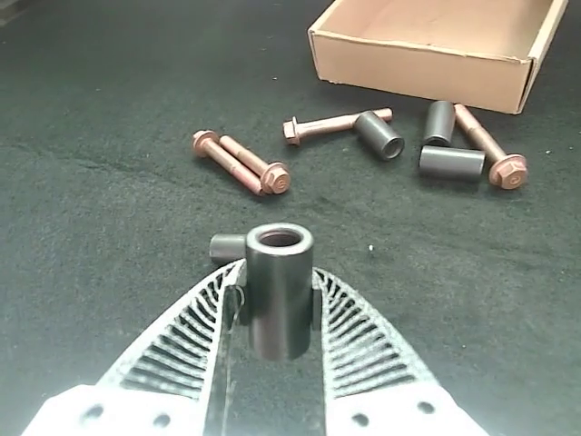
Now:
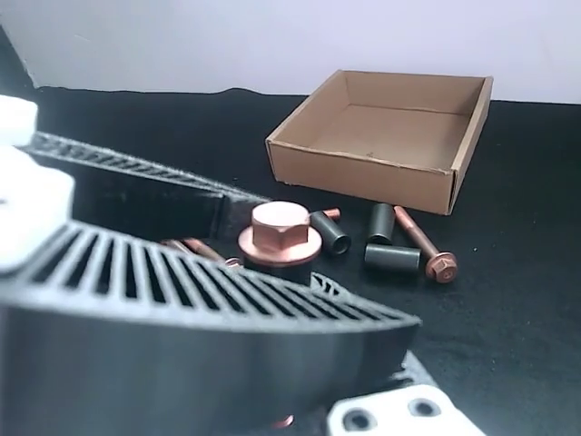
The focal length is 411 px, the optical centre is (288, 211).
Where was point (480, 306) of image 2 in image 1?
[550, 214]
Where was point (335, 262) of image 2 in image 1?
[385, 165]
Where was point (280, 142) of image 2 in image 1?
[326, 32]
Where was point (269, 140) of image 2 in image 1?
[312, 30]
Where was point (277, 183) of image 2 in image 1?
[320, 82]
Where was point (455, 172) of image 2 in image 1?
[533, 60]
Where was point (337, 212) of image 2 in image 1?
[388, 112]
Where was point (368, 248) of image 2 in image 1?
[423, 151]
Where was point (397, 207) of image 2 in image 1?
[458, 105]
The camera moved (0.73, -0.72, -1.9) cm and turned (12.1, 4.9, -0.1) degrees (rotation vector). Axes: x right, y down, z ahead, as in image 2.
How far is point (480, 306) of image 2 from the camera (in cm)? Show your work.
Match in image 1: (550, 214)
Lens distortion: small
With the camera's turn undone = (550, 214) rotated by (-12.1, -4.9, 0.1) degrees = (508, 300)
Parallax in x = 508 − 480 = 28 px
Pixels from centre = 508 − 288 = 220 px
Depth = (focal length × move right − pixels from centre × move ahead) ÷ parallax = (411 × 0.73 − 220 × (-1.9)) ÷ 28 = (300.03 − (-418)) ÷ 28 = 718.03 ÷ 28 = 25.6 cm
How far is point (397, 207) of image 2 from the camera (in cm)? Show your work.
Match in image 1: (458, 105)
Lens distortion: small
With the camera's turn undone = (458, 105) rotated by (-12.1, -4.9, 0.1) degrees = (414, 196)
Parallax in x = 414 − 397 = 17 px
Pixels from centre = 414 − 288 = 126 px
Depth = (focal length × move right − pixels from centre × move ahead) ÷ parallax = (411 × 0.73 − 126 × (-1.9)) ÷ 17 = (300.03 − (-239.4)) ÷ 17 = 539.43 ÷ 17 = 31.7 cm
